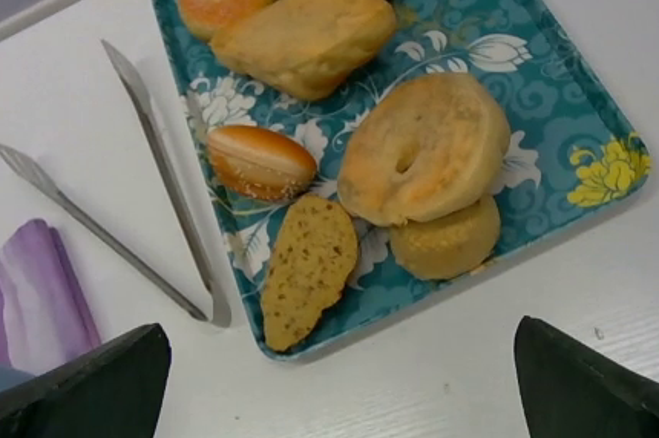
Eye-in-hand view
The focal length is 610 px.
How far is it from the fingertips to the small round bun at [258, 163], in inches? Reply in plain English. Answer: The separation between the fingertips and the small round bun at [258, 163] measures 10.1 in.
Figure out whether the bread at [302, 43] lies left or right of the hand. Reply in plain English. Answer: To reach the bread at [302, 43], the hand has to go left.
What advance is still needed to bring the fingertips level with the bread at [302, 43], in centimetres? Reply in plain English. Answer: Ignoring sideways offset, the bread at [302, 43] is ahead of the fingertips along the approach axis by 28.3 cm.
